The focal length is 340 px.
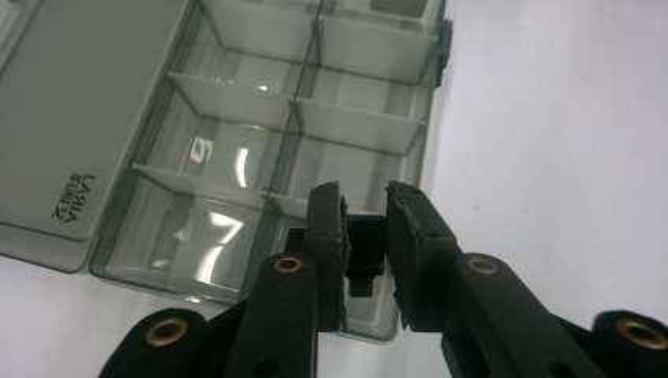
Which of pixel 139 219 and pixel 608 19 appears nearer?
pixel 139 219

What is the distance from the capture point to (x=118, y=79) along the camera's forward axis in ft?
0.676

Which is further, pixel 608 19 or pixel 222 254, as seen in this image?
pixel 608 19

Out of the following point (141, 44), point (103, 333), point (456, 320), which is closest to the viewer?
point (456, 320)

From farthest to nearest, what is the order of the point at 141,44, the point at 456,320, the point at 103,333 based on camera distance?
the point at 141,44 → the point at 103,333 → the point at 456,320

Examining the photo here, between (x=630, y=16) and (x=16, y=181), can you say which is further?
(x=630, y=16)

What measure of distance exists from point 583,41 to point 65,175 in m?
0.327

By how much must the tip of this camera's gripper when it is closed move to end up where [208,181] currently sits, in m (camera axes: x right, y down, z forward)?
(-0.066, -0.011, 0.039)

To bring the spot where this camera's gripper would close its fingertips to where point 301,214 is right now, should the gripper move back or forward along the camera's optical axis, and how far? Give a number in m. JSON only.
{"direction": "forward", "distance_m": 0.064}

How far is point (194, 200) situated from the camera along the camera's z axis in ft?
0.629

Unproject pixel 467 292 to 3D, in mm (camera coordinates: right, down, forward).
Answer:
(23, 18, 58)

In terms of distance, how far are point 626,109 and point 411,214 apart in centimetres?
22.5

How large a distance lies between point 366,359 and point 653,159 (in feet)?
0.678

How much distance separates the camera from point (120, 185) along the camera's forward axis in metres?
0.156

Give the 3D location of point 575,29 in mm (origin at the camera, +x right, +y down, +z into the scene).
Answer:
(162, -108, 228)

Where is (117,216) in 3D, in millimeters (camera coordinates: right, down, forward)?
(-99, 12, 155)

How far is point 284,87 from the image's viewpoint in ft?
0.701

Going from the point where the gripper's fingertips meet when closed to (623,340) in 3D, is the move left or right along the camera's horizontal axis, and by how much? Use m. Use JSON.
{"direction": "right", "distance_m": 0.034}

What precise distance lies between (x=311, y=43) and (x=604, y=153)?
185 mm

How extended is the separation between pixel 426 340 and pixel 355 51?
6.39 inches

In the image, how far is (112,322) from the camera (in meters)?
0.178

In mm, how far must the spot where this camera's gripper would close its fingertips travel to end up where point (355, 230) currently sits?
29

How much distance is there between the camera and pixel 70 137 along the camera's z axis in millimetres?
195

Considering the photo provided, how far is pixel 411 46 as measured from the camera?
181 mm

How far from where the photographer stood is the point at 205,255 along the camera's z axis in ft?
0.607

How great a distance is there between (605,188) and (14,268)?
0.336m

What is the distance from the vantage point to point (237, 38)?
0.674 ft
